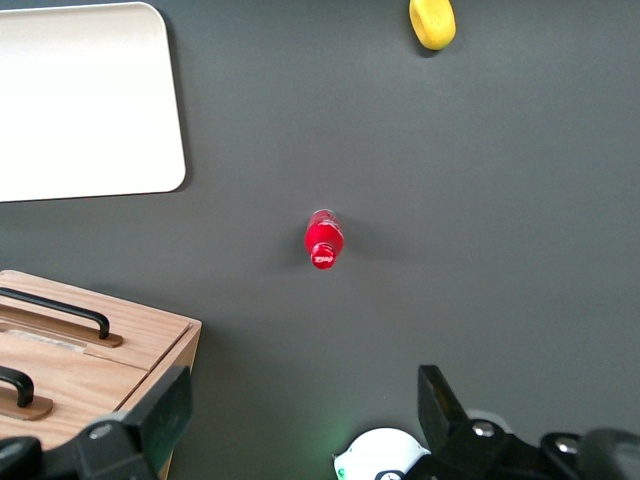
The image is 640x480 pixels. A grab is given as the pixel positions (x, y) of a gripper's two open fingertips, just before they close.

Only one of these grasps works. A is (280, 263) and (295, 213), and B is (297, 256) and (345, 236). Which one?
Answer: B

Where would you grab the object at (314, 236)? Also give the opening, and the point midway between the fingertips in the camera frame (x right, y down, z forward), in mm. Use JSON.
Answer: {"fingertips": [[296, 258], [349, 238]], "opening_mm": 67, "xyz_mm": [-2, 9, 461]}

